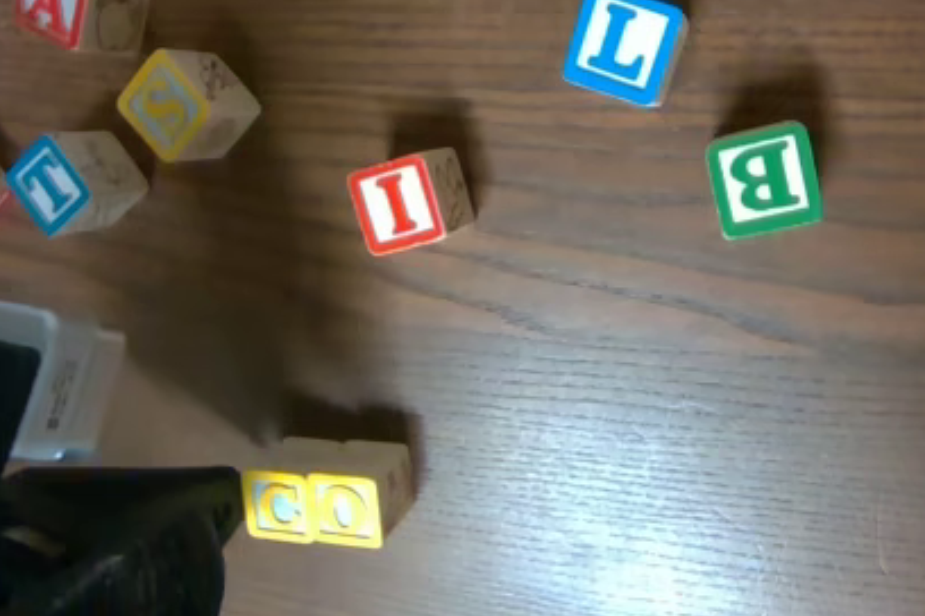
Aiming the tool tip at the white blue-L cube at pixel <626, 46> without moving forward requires 1.7 centimetres to the right and 4.1 centimetres up.
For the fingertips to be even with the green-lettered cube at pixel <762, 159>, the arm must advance 14.1 centimetres.
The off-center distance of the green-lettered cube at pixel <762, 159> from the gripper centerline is 5.7 centimetres to the right.
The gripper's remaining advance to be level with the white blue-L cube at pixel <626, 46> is 15.7 centimetres.
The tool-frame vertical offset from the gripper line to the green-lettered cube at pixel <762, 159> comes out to 1.1 centimetres up.
